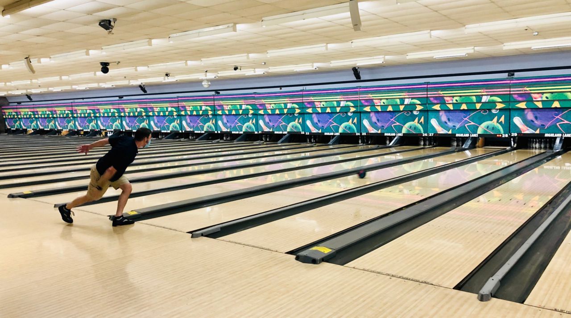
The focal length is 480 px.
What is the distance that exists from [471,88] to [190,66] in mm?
8083

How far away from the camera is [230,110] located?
18438 millimetres

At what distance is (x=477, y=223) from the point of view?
4273 mm

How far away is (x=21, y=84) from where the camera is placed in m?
19.9

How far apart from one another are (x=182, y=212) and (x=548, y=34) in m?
8.40

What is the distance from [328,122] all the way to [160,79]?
22.9ft

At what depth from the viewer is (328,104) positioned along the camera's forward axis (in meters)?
15.8

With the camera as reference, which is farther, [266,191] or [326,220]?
[266,191]

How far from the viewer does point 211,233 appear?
4.07m

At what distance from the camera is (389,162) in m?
9.59

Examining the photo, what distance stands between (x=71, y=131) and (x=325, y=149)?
1712 cm

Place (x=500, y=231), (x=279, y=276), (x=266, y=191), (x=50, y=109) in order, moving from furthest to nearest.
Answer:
(x=50, y=109), (x=266, y=191), (x=500, y=231), (x=279, y=276)

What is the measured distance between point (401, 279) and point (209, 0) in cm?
526

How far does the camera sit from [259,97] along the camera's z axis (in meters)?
17.4

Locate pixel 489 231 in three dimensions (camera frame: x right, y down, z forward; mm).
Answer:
(1706, 604, 3971)

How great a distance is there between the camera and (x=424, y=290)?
2.68m

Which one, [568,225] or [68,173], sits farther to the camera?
[68,173]

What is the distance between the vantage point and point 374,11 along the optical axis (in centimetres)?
747

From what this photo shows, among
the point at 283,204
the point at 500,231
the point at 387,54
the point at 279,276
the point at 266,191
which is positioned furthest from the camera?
the point at 387,54

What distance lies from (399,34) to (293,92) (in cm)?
733

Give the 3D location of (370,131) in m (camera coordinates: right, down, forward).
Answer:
(2.69, -0.88, 15.09)

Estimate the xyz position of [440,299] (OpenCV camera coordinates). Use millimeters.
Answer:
(831, 753, 2539)

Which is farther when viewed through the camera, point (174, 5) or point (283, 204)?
point (174, 5)
